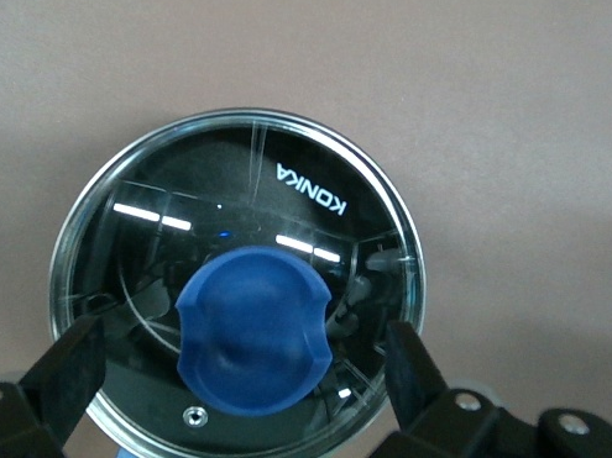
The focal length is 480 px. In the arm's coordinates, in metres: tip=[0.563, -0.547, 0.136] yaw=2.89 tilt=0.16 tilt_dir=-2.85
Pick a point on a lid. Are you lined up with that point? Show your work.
Lid: pixel (249, 328)
Where the gripper would land: (243, 338)
Offset right in the picture ≈ 0.002 m
Offset up in the picture ≈ 0.003 m
Picture right, in the arm's axes = (cos(yaw), sin(yaw)) = (cos(2.89), sin(2.89)) = (-0.969, 0.249)
Picture up, in the arm's axes = (-sin(yaw), cos(yaw)) = (-0.249, -0.969)
Move = offset right × picture right + offset up × picture up = 0.002 × (-0.969, 0.249) + 0.003 × (-0.249, -0.969) = (-0.003, -0.002) m
Target = tip + move = (0.563, -0.547) + (-0.003, -0.002) = (0.560, -0.549) m
Length of the move = √((-0.003)² + (-0.002)²) = 0.004 m
Lined up (within 0.02 m)? 0.004 < 0.02, so yes
